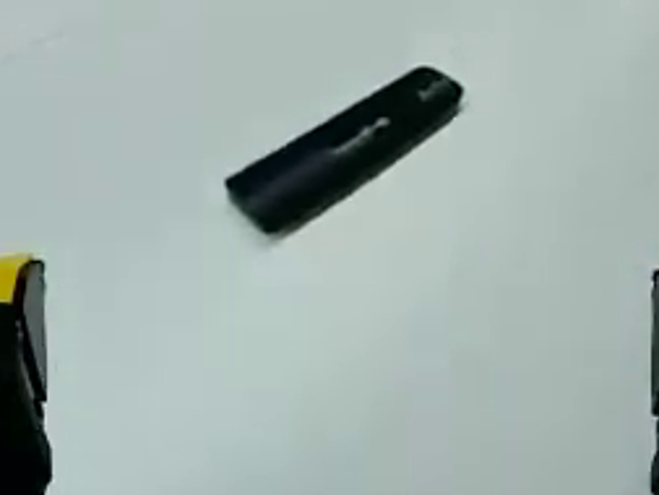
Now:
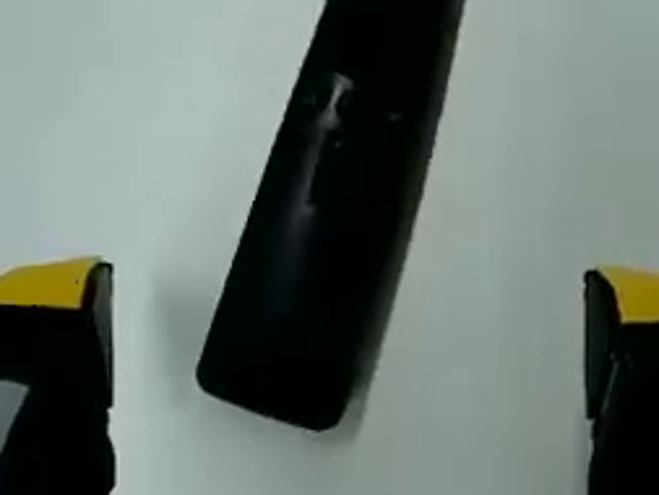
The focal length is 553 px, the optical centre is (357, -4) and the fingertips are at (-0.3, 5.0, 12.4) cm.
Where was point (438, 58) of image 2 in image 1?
[419, 136]
